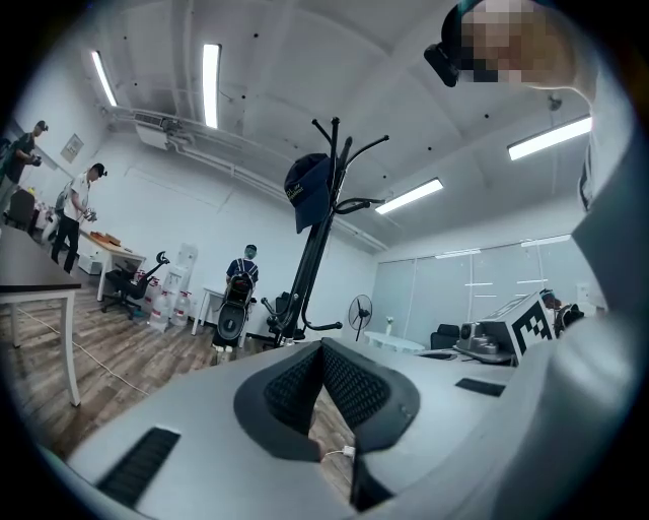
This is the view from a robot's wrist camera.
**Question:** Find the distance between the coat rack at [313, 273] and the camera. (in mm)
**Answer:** 415

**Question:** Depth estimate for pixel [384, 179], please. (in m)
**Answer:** 2.958

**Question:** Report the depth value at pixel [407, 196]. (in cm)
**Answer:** 211.9

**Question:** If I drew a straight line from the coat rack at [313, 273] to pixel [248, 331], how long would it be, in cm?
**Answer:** 286.6

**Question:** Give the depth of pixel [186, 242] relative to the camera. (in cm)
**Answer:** 221.8

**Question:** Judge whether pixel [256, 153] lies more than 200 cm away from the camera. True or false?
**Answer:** true

